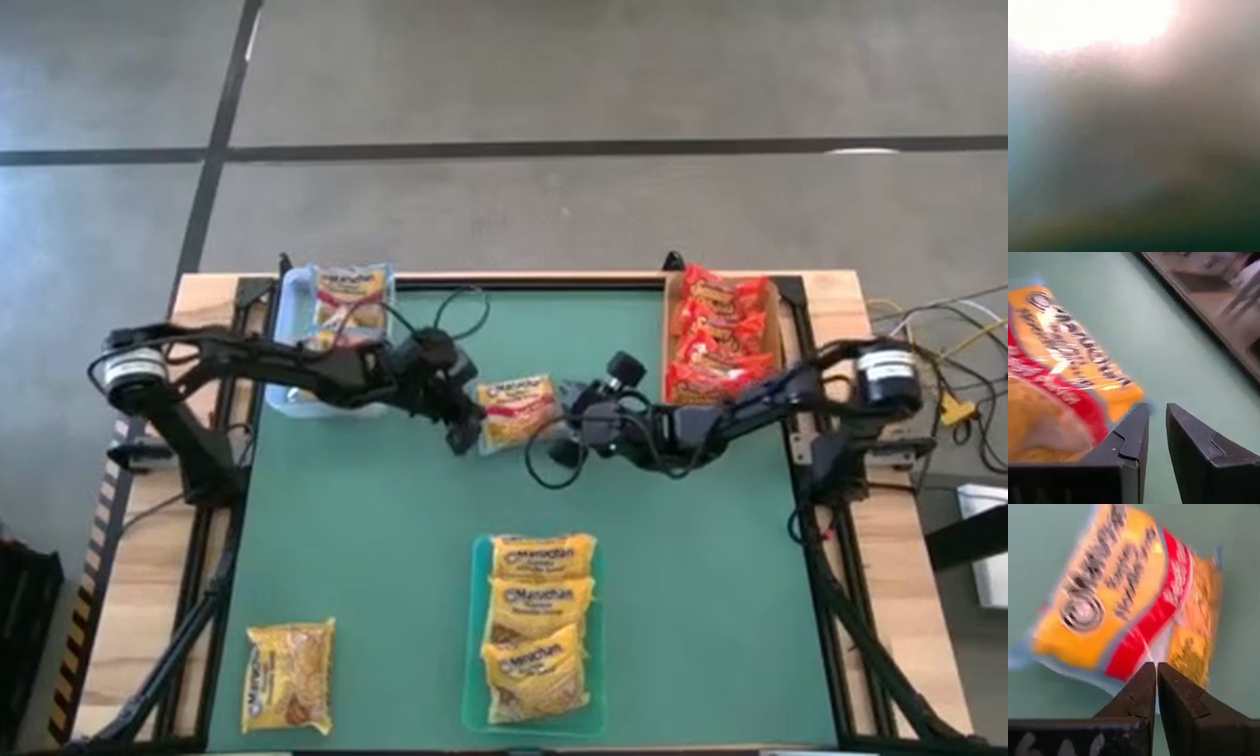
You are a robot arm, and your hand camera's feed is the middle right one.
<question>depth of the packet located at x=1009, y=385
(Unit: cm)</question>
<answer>Close to 11.1 centimeters.</answer>
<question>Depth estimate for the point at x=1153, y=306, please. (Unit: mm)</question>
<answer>295 millimeters.</answer>
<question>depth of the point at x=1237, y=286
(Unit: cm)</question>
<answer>181.3 centimeters from the camera.</answer>
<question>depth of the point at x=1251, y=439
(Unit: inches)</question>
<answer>Somewhere near 8.8 inches.</answer>
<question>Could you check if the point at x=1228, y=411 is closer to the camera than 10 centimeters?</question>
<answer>no</answer>
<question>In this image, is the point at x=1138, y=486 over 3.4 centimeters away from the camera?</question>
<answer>yes</answer>
